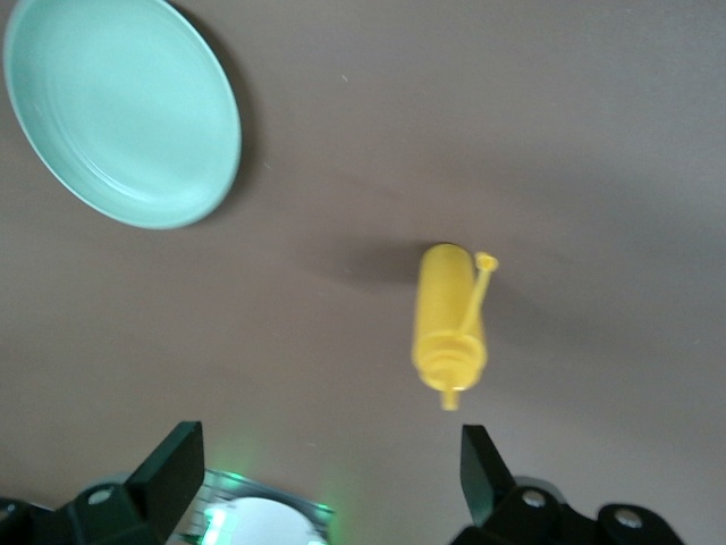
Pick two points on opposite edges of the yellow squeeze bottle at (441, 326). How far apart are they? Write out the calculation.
True size ≈ 4.9 cm
Edges: (415, 323), (484, 331)
Size in the image = sqrt((484 - 415)^2 + (331 - 323)^2) = 69 px
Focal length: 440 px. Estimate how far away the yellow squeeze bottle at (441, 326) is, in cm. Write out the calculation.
Depth = focal length * true size / size in the image = 440 * 4.9 / 69 = 31.2 cm
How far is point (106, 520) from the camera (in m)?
0.097
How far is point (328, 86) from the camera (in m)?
0.354
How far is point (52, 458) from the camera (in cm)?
67.0
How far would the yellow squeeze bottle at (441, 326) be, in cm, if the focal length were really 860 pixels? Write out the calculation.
Depth = focal length * true size / size in the image = 860 * 4.9 / 69 = 61.1 cm
